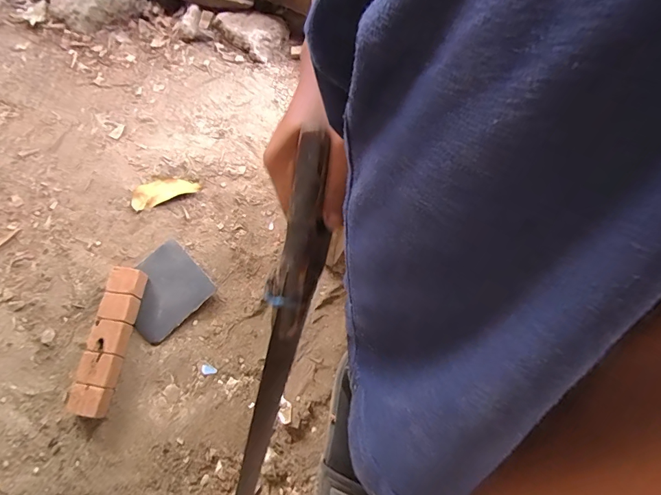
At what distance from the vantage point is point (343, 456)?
1.210ft

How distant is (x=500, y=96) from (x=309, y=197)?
0.18 metres

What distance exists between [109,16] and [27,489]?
816 mm

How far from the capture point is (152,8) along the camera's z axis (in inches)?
32.39

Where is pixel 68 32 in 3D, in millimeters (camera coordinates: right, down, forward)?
(-516, -423, 764)

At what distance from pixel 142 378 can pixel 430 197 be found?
506 millimetres

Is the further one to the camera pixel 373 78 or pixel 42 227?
pixel 42 227

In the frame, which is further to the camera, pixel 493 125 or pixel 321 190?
pixel 321 190

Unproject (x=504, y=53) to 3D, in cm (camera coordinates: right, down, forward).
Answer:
(3.9, -4.3, 9.3)

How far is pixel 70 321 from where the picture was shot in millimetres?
530

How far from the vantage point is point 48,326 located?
1.705 feet

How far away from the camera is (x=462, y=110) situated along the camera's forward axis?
0.11 m

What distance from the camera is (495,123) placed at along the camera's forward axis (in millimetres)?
100

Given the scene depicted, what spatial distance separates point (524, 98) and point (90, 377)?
0.55m

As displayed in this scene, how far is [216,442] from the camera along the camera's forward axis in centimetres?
47.8

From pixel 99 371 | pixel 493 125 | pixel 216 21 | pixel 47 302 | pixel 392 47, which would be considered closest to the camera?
pixel 493 125

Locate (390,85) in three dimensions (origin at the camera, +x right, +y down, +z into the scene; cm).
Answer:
(1.8, -5.1, 12.8)

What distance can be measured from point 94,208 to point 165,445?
366 millimetres

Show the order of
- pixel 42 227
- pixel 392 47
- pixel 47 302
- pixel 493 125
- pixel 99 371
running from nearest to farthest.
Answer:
pixel 493 125 < pixel 392 47 < pixel 99 371 < pixel 47 302 < pixel 42 227

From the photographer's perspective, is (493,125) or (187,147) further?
(187,147)

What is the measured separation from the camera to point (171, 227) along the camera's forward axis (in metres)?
0.59

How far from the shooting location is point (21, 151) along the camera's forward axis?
2.104 feet

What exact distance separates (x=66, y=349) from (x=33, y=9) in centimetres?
73.7
